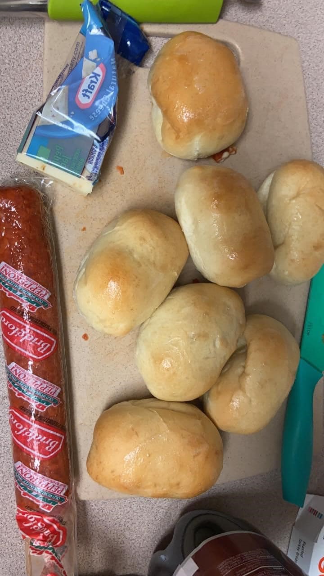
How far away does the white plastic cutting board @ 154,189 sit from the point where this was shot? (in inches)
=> 18.2 in
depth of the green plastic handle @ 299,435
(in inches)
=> 18.5 in
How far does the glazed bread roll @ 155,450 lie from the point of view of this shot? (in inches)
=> 16.5 in
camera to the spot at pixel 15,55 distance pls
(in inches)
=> 17.8 in
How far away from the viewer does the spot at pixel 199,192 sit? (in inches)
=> 16.4 in
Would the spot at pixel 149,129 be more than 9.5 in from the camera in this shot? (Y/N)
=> Y
